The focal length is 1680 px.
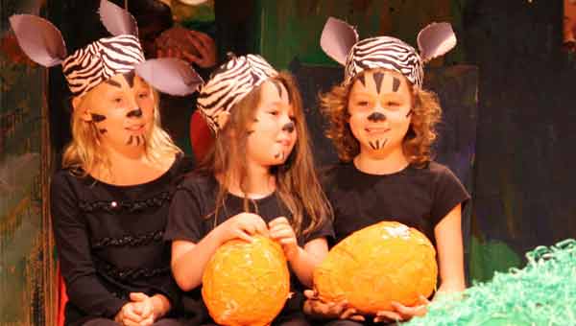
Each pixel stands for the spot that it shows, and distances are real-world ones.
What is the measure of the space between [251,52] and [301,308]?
1689mm

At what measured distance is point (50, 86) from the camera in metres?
6.34

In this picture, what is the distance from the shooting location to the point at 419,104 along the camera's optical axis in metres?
5.13

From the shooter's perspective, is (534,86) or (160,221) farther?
(534,86)

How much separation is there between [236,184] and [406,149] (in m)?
0.58

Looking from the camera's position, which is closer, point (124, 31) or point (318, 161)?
point (124, 31)

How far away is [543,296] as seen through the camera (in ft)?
12.5

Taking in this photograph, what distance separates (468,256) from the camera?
658 cm

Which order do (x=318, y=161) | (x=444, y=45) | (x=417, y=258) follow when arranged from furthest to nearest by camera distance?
(x=318, y=161) → (x=444, y=45) → (x=417, y=258)

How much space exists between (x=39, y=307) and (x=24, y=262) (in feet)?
0.69

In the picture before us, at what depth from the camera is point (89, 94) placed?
5125 mm

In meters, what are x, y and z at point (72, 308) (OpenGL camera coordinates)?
(-0.66, -0.44, -5.13)

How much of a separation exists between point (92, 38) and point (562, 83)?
71.1 inches

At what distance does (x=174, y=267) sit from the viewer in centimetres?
486

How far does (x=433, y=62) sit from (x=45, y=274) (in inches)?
67.0

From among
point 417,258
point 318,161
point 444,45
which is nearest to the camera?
point 417,258

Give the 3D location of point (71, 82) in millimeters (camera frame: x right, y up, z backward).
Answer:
(-664, 246, -5166)

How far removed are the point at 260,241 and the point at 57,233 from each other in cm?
88

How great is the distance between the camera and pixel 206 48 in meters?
6.41

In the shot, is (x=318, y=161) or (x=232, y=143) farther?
(x=318, y=161)

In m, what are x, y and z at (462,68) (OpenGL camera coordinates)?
(0.67, 0.36, -6.44)

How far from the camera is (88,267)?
16.6 feet

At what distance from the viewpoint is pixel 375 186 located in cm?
520
